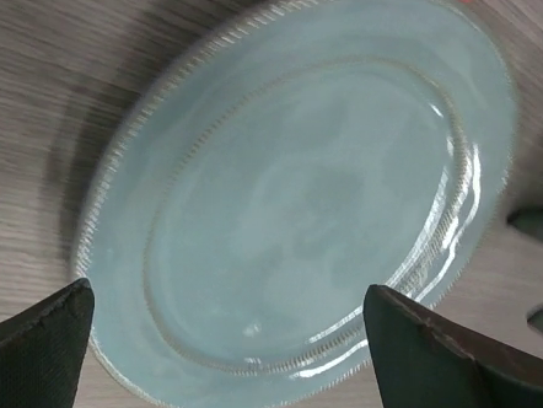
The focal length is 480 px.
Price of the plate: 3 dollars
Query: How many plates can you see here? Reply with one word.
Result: One
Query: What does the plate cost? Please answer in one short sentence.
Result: The plate costs 3 dollars.
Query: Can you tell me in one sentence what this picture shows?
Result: A glossy pale blue-green plate with a textured rim rests on a wood-grain surface, with two dark gripper fingers at the bottom of the view.
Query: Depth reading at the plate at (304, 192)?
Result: 8.8 inches.
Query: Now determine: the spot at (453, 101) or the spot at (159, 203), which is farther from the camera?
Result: The spot at (453, 101).
